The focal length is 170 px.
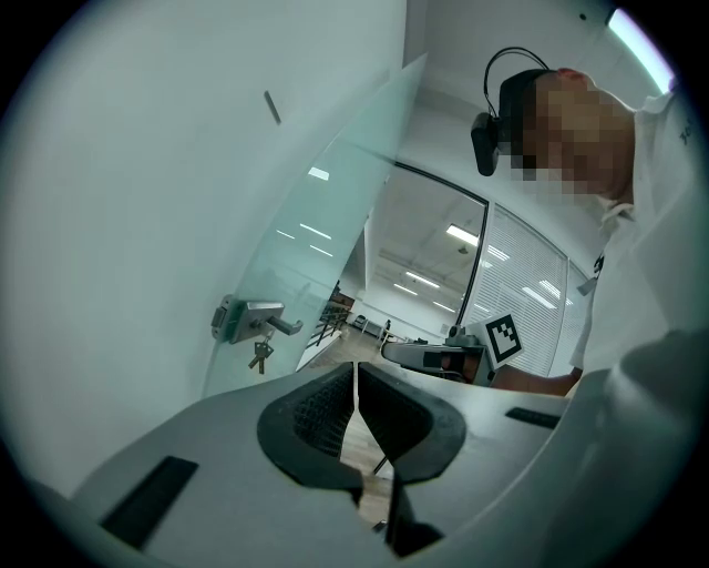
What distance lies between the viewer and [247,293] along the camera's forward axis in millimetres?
232

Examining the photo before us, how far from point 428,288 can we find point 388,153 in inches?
186.46

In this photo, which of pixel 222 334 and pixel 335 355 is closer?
pixel 222 334

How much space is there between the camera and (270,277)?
0.287m

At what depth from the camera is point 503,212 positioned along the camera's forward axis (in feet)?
3.485

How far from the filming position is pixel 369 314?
519.0 cm

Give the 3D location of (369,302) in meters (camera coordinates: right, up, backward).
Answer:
(0.484, -0.580, -5.218)

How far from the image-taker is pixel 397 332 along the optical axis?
16.532 feet

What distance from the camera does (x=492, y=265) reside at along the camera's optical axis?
3.349ft

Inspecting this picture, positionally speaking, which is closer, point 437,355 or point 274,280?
point 437,355

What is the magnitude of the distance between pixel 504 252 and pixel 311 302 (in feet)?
4.692

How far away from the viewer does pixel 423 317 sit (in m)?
5.005

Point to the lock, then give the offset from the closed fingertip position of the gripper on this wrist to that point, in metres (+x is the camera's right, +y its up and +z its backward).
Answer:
(246, 318), offset (-0.173, -0.001, -0.119)

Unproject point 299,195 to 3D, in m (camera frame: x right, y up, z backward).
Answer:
(-0.090, 0.146, -0.251)

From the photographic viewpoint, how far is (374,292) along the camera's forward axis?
5232 millimetres

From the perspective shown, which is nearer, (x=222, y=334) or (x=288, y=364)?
(x=222, y=334)

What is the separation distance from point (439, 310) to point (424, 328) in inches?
30.14

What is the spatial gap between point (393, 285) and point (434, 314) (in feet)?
5.322
